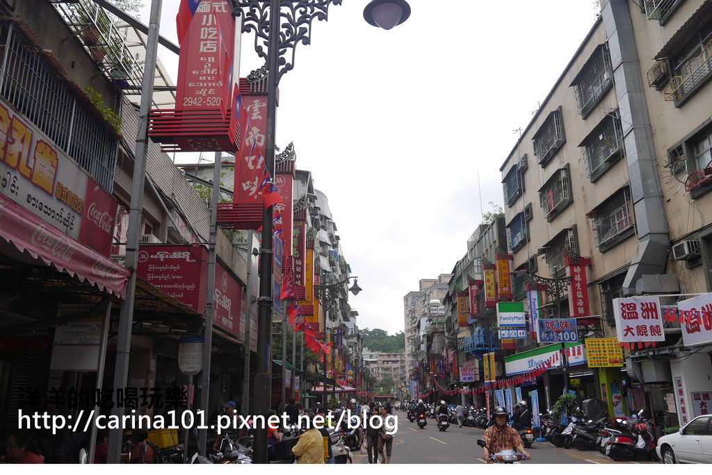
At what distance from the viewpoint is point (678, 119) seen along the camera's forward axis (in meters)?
19.2

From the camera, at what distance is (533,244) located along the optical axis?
113ft

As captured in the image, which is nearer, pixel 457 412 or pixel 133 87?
pixel 133 87

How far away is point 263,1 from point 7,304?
290 inches

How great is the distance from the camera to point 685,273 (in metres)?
18.6

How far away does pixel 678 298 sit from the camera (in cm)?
1891

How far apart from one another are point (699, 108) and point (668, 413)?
35.9 feet

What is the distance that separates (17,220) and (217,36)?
4.78 meters

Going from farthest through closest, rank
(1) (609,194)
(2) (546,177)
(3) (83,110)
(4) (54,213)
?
(2) (546,177) > (1) (609,194) > (3) (83,110) > (4) (54,213)

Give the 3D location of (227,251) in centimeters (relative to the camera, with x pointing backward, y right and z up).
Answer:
(-2105, -509, -55)

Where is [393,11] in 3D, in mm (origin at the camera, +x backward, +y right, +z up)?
(-9180, 656, 3912)

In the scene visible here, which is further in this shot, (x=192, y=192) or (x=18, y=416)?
(x=192, y=192)

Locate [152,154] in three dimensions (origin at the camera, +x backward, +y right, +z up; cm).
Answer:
(-1569, -602, 247)

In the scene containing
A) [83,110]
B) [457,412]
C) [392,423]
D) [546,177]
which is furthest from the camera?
[457,412]

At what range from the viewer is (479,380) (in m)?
48.4

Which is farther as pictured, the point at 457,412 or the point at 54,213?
the point at 457,412

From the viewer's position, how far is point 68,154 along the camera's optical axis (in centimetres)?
962

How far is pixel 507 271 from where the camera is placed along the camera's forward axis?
38031 millimetres

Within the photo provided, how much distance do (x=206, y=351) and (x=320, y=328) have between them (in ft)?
64.9

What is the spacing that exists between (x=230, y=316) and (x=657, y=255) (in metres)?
15.6

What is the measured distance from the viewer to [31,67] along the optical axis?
345 inches

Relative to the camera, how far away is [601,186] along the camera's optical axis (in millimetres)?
24859

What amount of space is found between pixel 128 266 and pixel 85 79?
5.02 meters
